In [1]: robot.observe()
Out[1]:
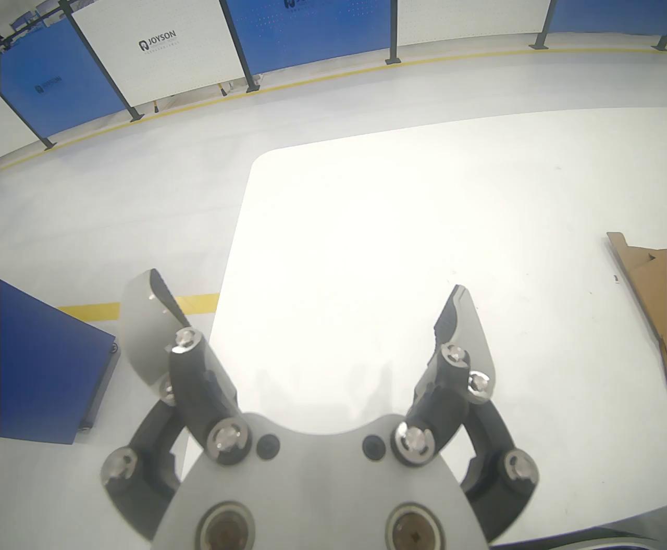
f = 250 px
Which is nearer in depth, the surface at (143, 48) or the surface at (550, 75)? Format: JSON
{"estimate": "surface at (550, 75)"}

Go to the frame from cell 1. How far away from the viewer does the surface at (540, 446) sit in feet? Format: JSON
{"estimate_ft": 0.6}

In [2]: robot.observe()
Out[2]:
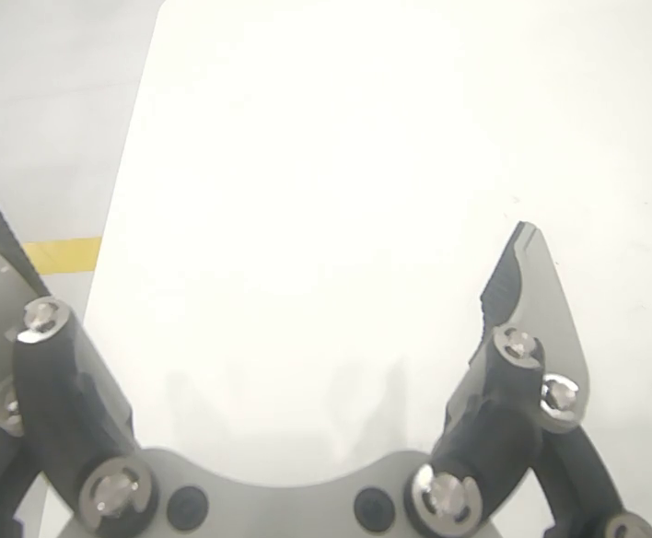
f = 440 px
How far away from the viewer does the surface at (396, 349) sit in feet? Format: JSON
{"estimate_ft": 0.9}

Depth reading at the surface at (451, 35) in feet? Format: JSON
{"estimate_ft": 1.3}

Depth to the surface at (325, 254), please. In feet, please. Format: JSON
{"estimate_ft": 1.0}

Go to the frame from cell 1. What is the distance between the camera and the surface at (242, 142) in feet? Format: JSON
{"estimate_ft": 6.8}

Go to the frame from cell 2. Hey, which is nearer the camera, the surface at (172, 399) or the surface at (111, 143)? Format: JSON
{"estimate": "surface at (172, 399)"}

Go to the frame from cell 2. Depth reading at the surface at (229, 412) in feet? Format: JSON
{"estimate_ft": 0.9}

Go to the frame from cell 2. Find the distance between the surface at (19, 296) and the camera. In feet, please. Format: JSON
{"estimate_ft": 0.3}

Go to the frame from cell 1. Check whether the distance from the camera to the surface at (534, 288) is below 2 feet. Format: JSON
{"estimate": true}

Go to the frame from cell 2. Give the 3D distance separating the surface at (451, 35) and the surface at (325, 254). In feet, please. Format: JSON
{"estimate_ft": 0.8}

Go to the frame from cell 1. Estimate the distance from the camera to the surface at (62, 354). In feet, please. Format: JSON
{"estimate_ft": 2.7}

